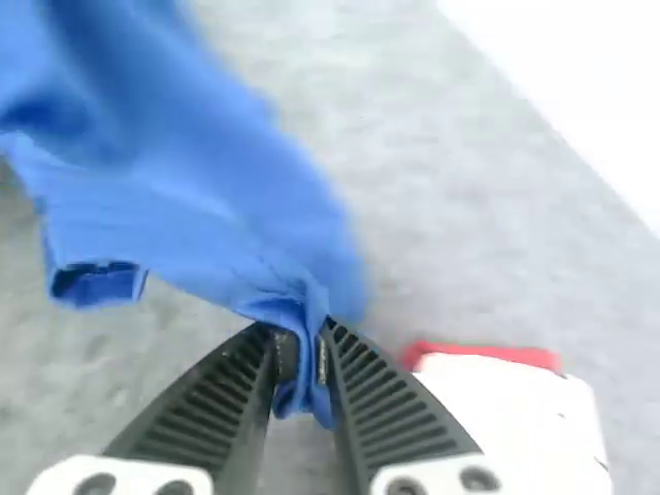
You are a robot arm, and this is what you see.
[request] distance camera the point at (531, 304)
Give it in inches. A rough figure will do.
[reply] 15 inches
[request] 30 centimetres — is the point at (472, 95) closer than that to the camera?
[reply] no
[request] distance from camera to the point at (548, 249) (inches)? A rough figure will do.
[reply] 16 inches
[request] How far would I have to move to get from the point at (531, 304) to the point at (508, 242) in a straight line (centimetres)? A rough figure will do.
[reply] 5 centimetres
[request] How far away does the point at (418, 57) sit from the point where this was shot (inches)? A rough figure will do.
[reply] 15 inches
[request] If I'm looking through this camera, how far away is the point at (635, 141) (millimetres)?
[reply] 431 millimetres
